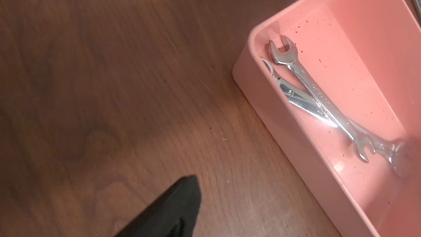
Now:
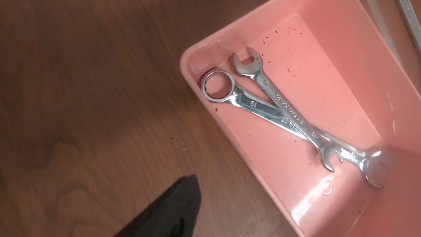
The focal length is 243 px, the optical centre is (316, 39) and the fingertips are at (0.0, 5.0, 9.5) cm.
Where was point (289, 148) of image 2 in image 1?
[324, 139]
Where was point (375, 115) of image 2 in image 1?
[399, 107]
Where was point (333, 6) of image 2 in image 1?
out of view
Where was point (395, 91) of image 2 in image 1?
out of view
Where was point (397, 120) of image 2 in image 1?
out of view
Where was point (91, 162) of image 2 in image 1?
[129, 152]
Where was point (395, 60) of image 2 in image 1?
out of view
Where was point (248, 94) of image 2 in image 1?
[285, 83]
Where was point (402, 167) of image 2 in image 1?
out of view
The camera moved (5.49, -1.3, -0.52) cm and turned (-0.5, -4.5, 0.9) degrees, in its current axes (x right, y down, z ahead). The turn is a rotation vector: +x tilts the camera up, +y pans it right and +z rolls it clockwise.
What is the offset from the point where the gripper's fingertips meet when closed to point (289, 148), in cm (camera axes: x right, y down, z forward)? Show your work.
In image 1: (324, 139)
Lens distortion: small
Without the rotation = (324, 139) rotated by (0.5, 4.5, -0.9) degrees = (345, 137)
Shift in x = 345 - 289 = 56 px
Pixels from centre = 345 - 316 = 29 px
Depth = (focal length · move right - pixels from centre · move ahead) / shift = (243 · 5.49 - 29 · (-0.52)) / 56 = (1334.07 - (-15.08)) / 56 = 1349.15 / 56 = 24.1 cm
Right of the camera ≈ -2.7 cm
Down from the camera ≈ 10.2 cm
From the fingertips = (right, down, depth) - fingertips = (-2.7, 10.2, 24.1) - (0.0, 5.0, 9.5) = (-2.7, 5.2, 14.6) cm
If I closed now, would that point be between the fingertips? no
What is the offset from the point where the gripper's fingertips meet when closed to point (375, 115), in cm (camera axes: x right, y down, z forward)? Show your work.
In image 1: (399, 107)
Lens distortion: small
Without the rotation = (399, 107) rotated by (0.5, 4.5, -0.9) degrees = (422, 105)
Shift in x = 422 - 375 = 47 px
Pixels from centre = 422 - 316 = 106 px
Depth = (focal length · move right - pixels from centre · move ahead) / shift = (243 · 5.49 - 106 · (-0.52)) / 47 = (1334.07 - (-55.12)) / 47 = 1389.19 / 47 = 29.6 cm
Right of the camera ≈ 7.1 cm
Down from the camera ≈ 8.7 cm
From the fingertips = (right, down, depth) - fingertips = (7.1, 8.7, 29.6) - (0.0, 5.0, 9.5) = (7.1, 3.7, 20.1) cm
If I closed now, would that point be between the fingertips? no
